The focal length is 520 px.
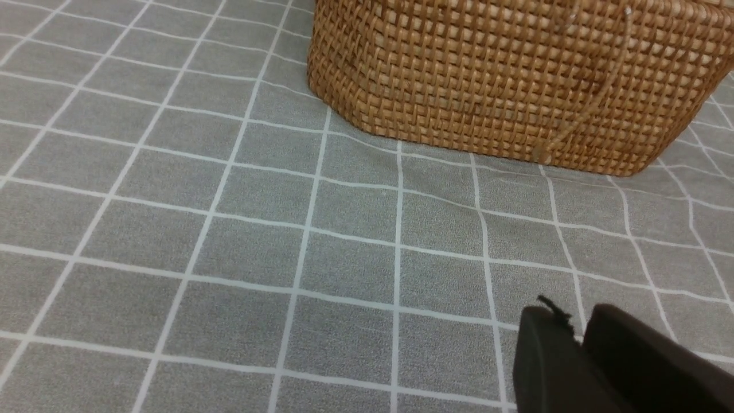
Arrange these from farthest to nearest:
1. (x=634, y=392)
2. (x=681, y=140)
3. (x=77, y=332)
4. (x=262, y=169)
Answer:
(x=681, y=140)
(x=262, y=169)
(x=77, y=332)
(x=634, y=392)

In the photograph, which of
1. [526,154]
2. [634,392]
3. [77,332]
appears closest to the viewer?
[634,392]

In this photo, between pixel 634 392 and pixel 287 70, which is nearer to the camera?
pixel 634 392

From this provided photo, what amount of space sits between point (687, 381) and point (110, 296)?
202 mm

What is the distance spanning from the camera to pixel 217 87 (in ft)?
1.055

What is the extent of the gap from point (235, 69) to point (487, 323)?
22.5cm

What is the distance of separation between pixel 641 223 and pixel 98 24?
1.205 ft

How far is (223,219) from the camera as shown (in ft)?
0.825

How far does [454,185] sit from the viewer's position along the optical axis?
0.305m

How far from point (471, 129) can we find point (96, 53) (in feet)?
0.770

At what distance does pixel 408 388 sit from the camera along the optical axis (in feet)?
0.693

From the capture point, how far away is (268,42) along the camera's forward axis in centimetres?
36.9

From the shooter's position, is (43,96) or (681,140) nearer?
(43,96)

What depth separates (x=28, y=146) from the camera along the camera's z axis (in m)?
0.257

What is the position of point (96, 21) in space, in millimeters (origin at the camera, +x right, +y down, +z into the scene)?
(-180, -126, 342)

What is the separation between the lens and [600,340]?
109 mm

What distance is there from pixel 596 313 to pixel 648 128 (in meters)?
0.251

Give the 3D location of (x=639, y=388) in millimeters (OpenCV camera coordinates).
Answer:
(50, 32, 96)

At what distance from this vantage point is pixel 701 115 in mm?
437

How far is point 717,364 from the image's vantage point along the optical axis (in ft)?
0.832

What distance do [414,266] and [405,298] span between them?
0.068 feet

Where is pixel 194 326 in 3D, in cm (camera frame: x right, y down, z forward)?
(-7.1, 4.6, 21.0)

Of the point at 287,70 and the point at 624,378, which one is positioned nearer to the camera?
the point at 624,378
